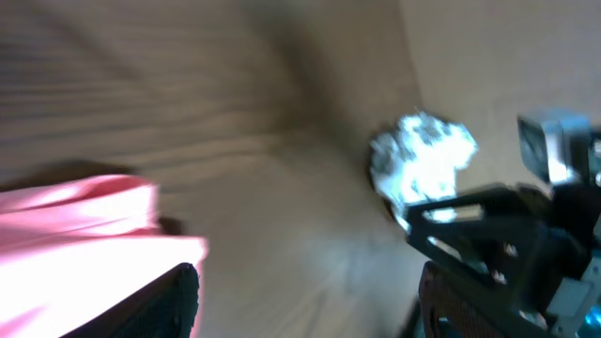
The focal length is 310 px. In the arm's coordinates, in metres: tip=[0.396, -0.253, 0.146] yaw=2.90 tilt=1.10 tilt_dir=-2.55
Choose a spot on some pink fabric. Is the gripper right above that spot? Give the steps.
Pink fabric: pixel (84, 244)
Where the gripper would land: (108, 261)
Error right in the image ≈ -0.015 m
Error up in the image ≈ 0.010 m
Image right, in the arm's axes = (cos(yaw), sin(yaw)) = (cos(2.90), sin(2.90)) = (-0.971, 0.239)
Image up, in the arm's axes = (-sin(yaw), cos(yaw)) = (-0.239, -0.971)
Move = error right × image right + error up × image up = -0.015 × (-0.971, 0.239) + 0.010 × (-0.239, -0.971) = (0.012, -0.013) m
Goal = tip + move = (0.396, -0.253) + (0.012, -0.013) = (0.408, -0.266) m
Distance to move = √(0.012² + (-0.013)²) = 0.018 m
Lined up (within 0.02 m)? 0.018 < 0.02, so yes
